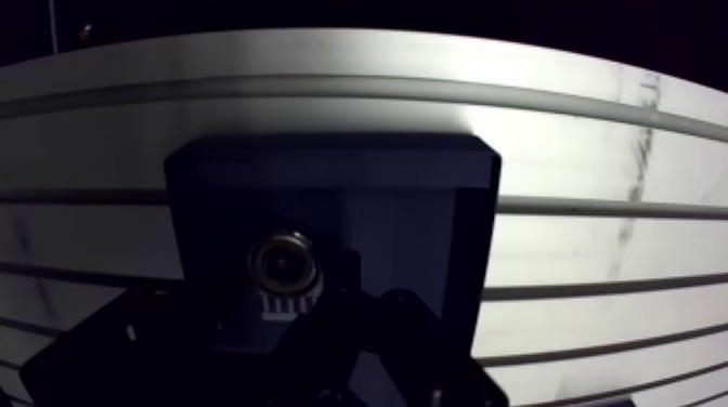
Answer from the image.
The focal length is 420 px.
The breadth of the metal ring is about 29 millimetres.
